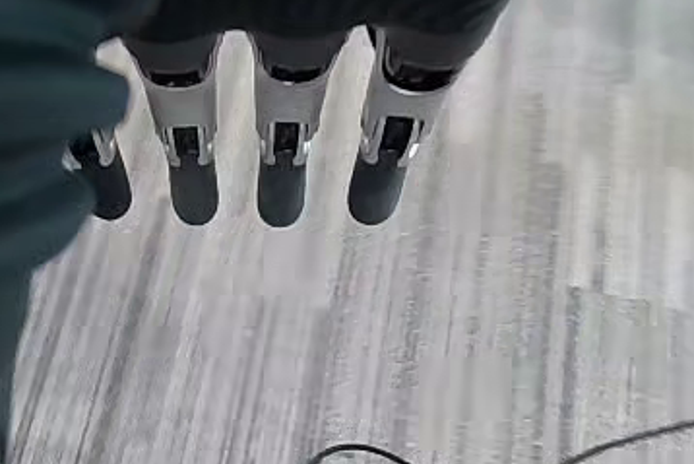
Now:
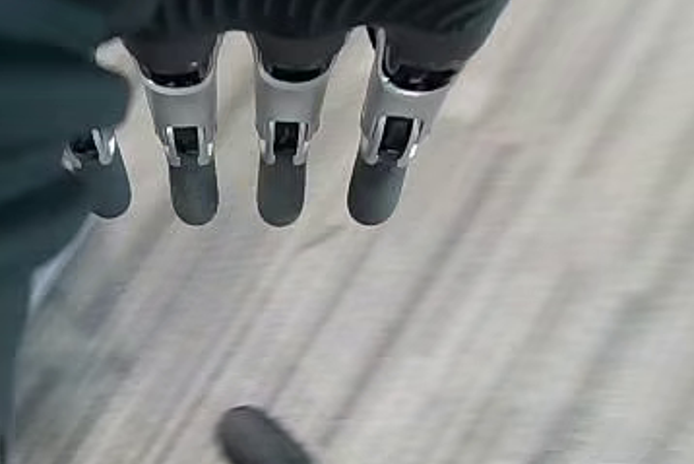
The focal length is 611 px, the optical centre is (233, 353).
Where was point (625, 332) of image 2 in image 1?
[318, 341]
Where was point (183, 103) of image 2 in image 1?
on the gripper
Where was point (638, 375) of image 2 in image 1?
[344, 379]
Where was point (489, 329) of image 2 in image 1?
[187, 379]
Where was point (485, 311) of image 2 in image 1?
[177, 362]
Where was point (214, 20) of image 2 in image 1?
on the gripper
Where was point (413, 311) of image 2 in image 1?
[101, 386]
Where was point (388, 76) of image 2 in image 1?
on the gripper
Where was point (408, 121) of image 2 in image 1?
on the gripper
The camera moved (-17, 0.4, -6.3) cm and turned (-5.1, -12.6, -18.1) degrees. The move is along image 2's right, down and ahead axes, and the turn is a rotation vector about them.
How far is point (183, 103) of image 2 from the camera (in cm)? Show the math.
Match in image 1: it moves with the camera, so can't triangulate
Depth: about 13.9 cm
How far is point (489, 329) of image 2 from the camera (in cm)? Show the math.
Match in image 1: (187, 379)
Lens distortion: small
Without the rotation = (187, 379) rotated by (5.1, 12.6, 18.1) degrees = (323, 331)
Disparity in x = 323 - 489 = -166 px
Pixels from centre = 323 - 233 = 90 px
Depth = (focal length * move right - pixels from centre * move ahead) / disparity = (611 * (-17) - 90 * (-6.3)) / (-166) = (-10387 - (-567)) / (-166) = -9820 / (-166) = 59.2 cm
